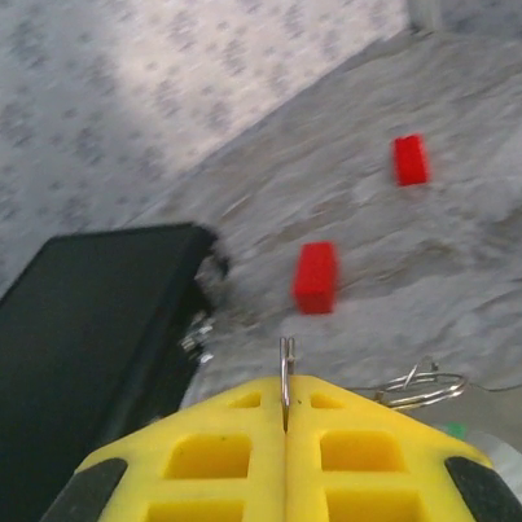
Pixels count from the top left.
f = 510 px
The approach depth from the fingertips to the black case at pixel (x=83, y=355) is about 228 millimetres.
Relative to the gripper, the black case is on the left.
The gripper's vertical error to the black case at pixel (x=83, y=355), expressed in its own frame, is 189 millimetres down.
